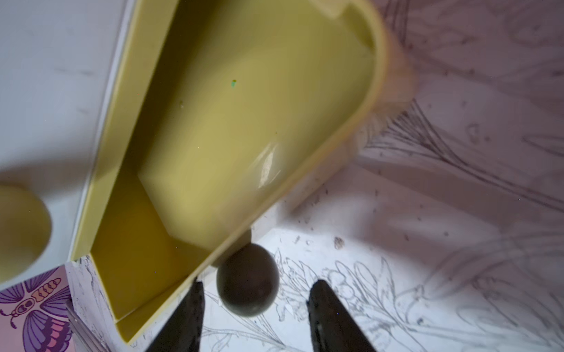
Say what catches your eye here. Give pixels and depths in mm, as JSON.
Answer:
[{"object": "dark round knob", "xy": [248, 283], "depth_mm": 104}]

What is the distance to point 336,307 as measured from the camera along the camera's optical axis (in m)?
0.08

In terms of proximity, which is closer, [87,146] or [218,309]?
[87,146]

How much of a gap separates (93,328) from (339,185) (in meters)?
0.58

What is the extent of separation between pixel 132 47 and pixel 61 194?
6.8cm

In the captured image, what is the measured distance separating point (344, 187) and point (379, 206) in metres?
0.02

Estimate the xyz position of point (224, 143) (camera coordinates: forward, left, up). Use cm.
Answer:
(12.7, 3.3, 1.7)

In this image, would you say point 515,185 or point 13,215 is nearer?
point 13,215

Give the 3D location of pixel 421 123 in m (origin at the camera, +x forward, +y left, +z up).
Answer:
(0.093, -0.052, 0.019)

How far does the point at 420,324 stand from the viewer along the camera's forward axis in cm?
11.1

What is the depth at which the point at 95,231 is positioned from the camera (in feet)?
0.41

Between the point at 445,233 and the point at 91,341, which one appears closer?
the point at 445,233

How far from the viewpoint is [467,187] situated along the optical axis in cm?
9.1

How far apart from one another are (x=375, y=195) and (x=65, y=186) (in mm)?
127

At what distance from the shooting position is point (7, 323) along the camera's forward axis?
464 mm

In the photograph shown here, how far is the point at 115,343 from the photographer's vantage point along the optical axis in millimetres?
371

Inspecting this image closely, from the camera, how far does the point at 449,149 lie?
91 mm

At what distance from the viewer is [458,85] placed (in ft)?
0.28
